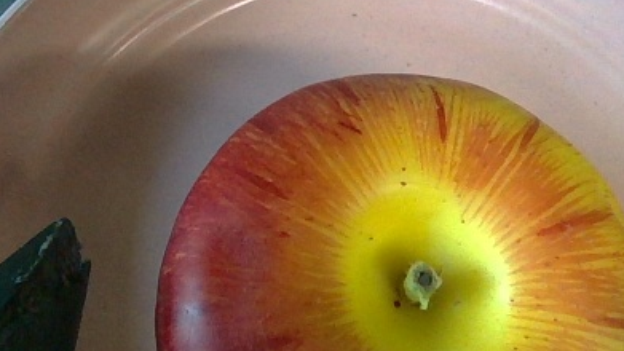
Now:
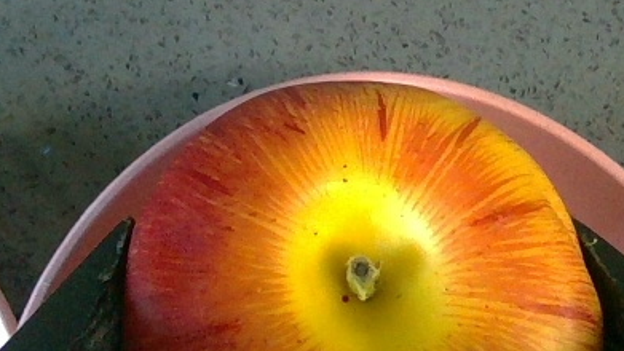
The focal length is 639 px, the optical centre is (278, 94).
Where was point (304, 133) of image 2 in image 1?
moved
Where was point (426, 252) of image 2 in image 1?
moved
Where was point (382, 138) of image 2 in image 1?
moved
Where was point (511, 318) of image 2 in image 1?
moved
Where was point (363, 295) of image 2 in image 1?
moved
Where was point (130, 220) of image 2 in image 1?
on the gripper
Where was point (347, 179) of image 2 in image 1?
moved
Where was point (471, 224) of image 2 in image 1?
moved
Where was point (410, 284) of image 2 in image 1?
moved
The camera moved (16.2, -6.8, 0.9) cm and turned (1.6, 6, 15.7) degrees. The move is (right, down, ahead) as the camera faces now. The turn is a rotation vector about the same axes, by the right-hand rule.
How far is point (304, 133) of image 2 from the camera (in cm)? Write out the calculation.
Match in image 1: it moved, so can't triangulate
Depth ~ 8.5 cm
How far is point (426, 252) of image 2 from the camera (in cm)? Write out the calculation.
Match in image 1: it moved, so can't triangulate
Depth ~ 7.8 cm
